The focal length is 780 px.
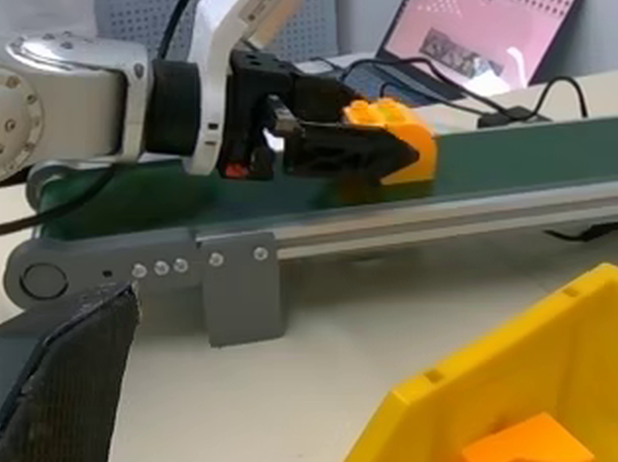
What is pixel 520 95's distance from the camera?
75.7 cm

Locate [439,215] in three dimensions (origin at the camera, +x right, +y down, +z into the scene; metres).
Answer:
(0.072, -0.009, 0.428)

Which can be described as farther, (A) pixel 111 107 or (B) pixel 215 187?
(B) pixel 215 187

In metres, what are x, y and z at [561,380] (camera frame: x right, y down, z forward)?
(0.117, 0.069, 0.356)

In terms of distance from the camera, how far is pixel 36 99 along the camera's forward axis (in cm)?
36.0

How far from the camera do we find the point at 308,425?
0.39 metres

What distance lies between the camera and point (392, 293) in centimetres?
47.7

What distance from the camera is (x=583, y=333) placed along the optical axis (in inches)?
13.86

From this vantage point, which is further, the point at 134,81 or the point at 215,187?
the point at 215,187

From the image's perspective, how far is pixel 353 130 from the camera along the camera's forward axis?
0.40 metres

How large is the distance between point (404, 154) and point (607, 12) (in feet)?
2.19

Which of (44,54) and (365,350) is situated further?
(365,350)

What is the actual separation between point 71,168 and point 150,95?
0.08 meters

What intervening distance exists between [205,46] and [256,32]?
2.9cm

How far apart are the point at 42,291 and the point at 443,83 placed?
838mm

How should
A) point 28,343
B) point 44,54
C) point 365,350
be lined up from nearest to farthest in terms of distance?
point 28,343
point 44,54
point 365,350

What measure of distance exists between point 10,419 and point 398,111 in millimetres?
386

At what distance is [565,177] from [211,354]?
0.751 feet

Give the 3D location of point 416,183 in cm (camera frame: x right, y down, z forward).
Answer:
(6.2, -2.7, 44.8)

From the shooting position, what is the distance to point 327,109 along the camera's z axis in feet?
1.41

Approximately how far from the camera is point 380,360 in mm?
425

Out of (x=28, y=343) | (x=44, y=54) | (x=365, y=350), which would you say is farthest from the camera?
(x=365, y=350)

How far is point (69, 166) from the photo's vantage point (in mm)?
438
